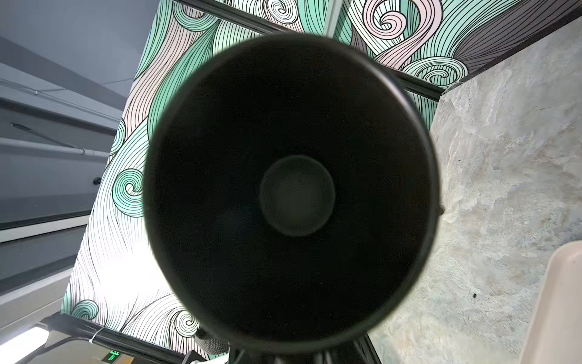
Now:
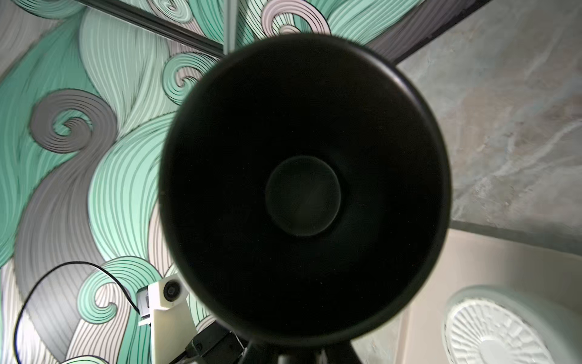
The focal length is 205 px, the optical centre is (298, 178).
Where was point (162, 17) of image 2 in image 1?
[271, 20]
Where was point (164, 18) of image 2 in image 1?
[273, 20]
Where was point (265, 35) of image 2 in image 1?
[363, 25]
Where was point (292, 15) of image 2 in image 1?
[399, 0]
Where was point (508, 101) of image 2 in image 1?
out of view
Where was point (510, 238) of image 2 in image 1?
out of view
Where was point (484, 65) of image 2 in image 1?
out of view
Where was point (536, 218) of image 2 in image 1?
out of view
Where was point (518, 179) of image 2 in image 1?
out of view
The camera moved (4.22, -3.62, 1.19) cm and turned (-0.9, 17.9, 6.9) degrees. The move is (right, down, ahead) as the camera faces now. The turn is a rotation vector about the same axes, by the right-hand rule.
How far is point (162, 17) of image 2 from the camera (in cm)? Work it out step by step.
In image 1: (271, 20)
Lens distortion: small, but non-square pixels can throw off triangulation
Depth by eye ≈ 55.8 cm
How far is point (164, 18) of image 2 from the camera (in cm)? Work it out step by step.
In image 1: (273, 20)
Lens distortion: small, but non-square pixels can throw off triangulation
Depth by eye ≈ 55.7 cm
